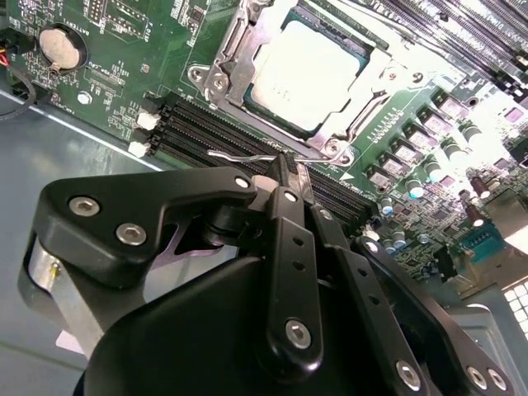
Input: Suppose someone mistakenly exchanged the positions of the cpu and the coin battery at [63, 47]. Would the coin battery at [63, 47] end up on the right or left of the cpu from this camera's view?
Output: Right
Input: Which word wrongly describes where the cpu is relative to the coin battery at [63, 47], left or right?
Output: Left
